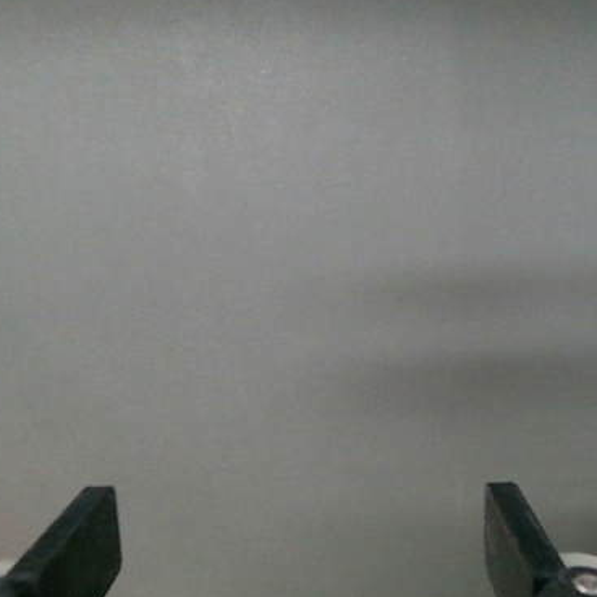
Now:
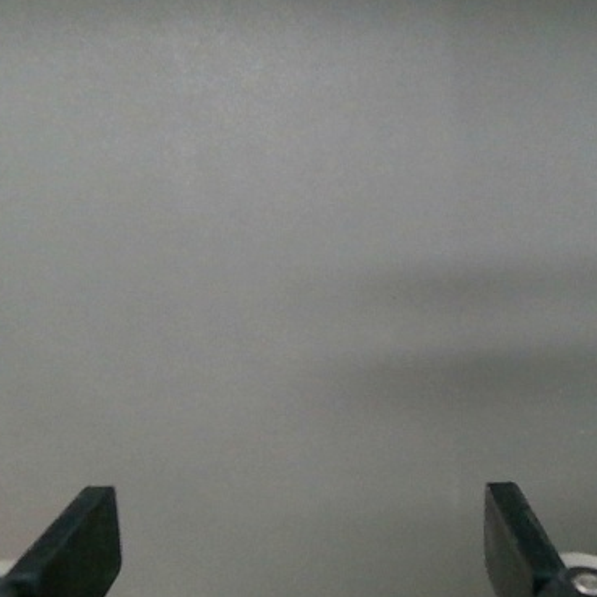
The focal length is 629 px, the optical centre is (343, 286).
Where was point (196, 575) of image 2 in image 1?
[202, 575]
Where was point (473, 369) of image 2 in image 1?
[478, 371]
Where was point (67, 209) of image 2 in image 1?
[75, 211]
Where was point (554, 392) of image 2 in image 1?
[559, 393]
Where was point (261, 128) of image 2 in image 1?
[267, 131]
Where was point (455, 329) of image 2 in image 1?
[460, 330]
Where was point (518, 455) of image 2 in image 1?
[523, 456]
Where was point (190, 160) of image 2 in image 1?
[197, 163]
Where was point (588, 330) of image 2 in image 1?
[592, 332]
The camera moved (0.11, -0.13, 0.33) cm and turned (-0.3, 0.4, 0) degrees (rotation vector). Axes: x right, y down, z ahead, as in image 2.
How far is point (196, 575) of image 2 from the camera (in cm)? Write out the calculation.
Same point in image 1: (202, 575)
Lens distortion: small
With the camera's turn undone = (202, 575) rotated by (0.3, -0.4, 0) degrees = (198, 571)
Parallax in y = 571 − 575 = -4 px, too small to triangulate
Depth ≈ 57.9 cm
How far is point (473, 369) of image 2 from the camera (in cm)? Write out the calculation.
Same point in image 1: (478, 371)
Lens distortion: small
With the camera's turn undone = (478, 371) rotated by (0.3, -0.4, 0) degrees = (473, 368)
Parallax in y = 368 − 369 = -1 px, too small to triangulate
Depth ≈ 53.2 cm
